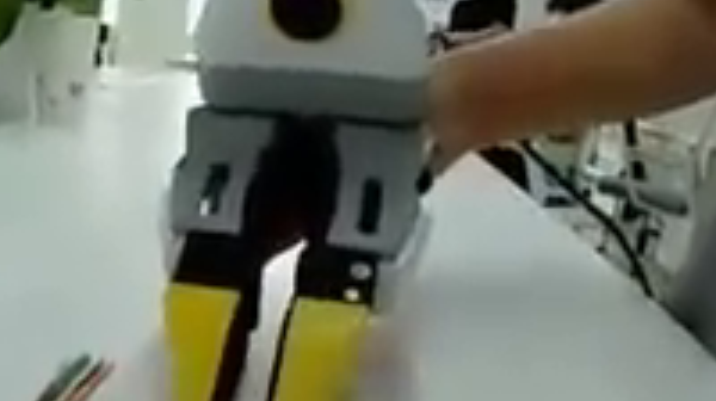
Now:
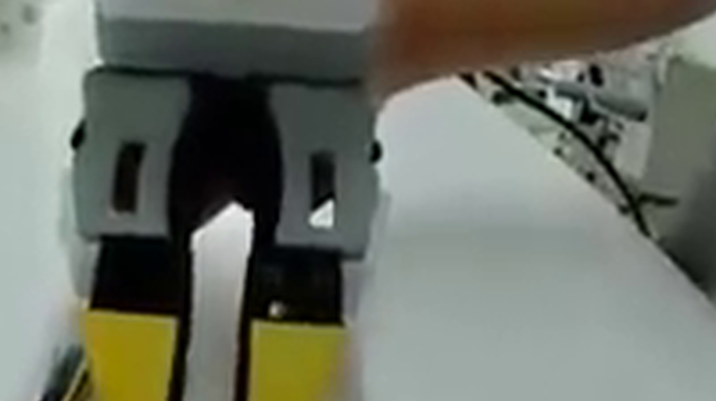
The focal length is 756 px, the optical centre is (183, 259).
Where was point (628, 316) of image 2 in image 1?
[615, 360]
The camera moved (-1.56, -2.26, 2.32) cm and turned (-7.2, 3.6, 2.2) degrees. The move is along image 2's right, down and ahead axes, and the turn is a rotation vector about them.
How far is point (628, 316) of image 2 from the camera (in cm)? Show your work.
Same point in image 1: (615, 360)
Lens distortion: too large to triangulate
Depth by eye ≈ 25.9 cm
